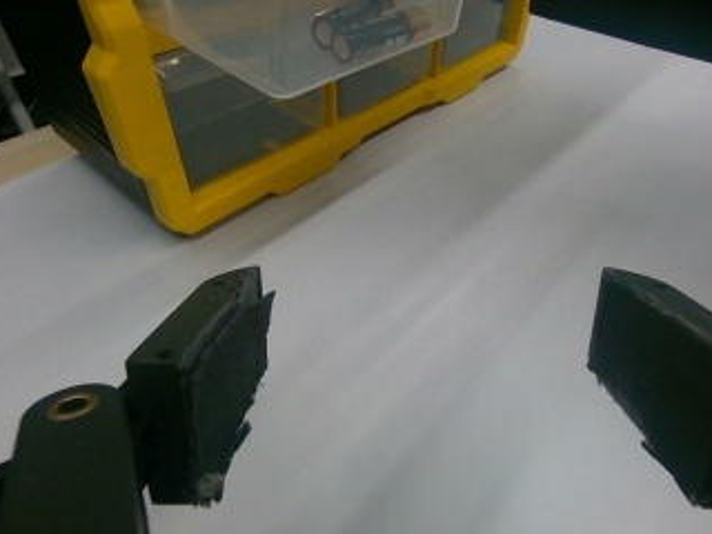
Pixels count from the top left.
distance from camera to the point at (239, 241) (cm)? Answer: 29.8 cm or so.
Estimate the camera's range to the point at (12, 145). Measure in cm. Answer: I'd estimate 36.9 cm.
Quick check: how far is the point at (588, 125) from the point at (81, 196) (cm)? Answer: The distance is about 39.7 cm.
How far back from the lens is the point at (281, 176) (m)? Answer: Roughly 0.317 m from the viewpoint.
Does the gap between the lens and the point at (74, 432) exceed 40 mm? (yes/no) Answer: Yes
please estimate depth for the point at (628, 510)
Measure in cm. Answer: It's 18.7 cm away.
